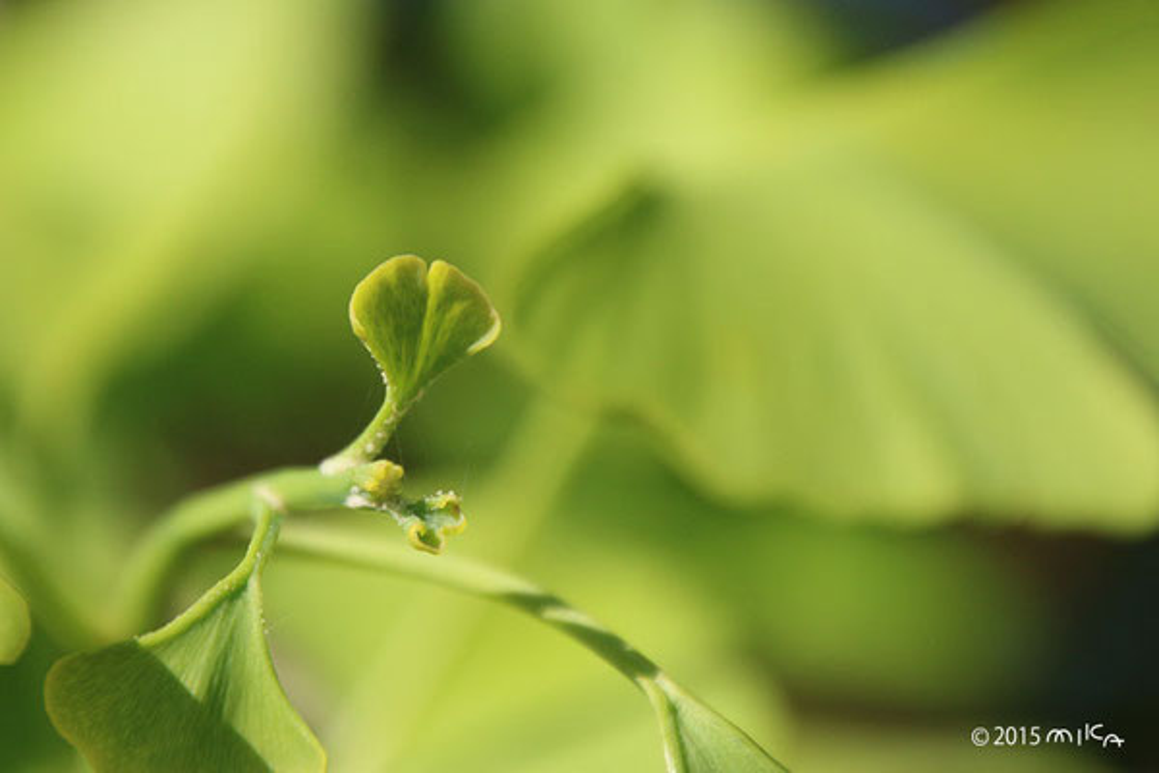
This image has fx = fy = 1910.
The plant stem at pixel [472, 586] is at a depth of 114 mm.
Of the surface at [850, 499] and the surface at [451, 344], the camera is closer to the surface at [451, 344].
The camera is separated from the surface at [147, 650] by 105 mm.
